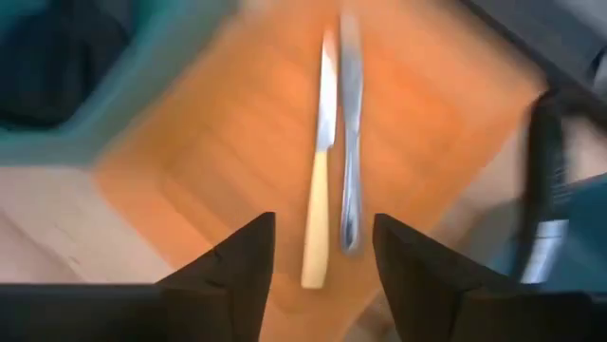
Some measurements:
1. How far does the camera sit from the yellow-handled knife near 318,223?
I'd estimate 24 cm.
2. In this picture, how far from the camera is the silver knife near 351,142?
Looks like 26 cm.
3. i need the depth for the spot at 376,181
26 cm from the camera.
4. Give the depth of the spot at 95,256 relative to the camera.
Looks like 25 cm.
